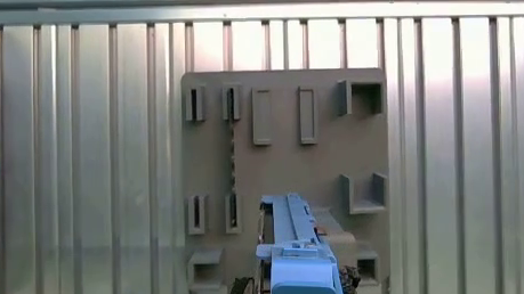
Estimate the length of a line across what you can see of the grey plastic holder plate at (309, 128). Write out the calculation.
Physical size ≈ 19.9 cm
Edge pixels: (184, 181), (386, 176)
Apparent size = √((386 - 184)² + (181 - 176)²) = 202 px
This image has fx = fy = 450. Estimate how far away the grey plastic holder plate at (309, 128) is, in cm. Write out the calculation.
Depth = focal length × physical size / apparent size = 450 × 19.9 / 202 = 44.3 cm
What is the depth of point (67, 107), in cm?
46.2
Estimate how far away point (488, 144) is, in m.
0.468
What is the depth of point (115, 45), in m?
0.468
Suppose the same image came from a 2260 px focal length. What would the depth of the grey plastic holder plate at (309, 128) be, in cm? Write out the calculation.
Depth = focal length × physical size / apparent size = 2260 × 19.9 / 202 = 222.6 cm
